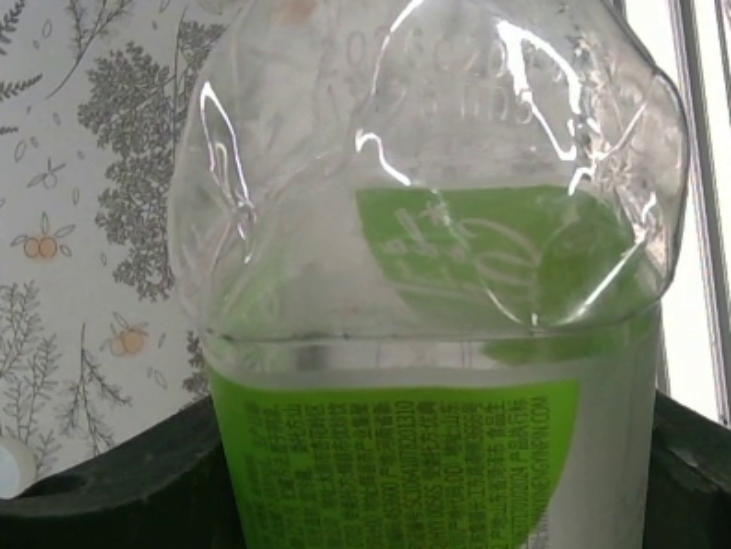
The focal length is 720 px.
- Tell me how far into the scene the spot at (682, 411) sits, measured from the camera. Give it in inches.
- Looks like 3.8 in.
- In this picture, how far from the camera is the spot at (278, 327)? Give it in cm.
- Looks like 7.2 cm.
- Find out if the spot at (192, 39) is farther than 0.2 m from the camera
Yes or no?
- Yes
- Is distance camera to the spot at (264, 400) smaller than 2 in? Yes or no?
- No
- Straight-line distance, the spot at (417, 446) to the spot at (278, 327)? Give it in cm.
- Looks like 1.8 cm.
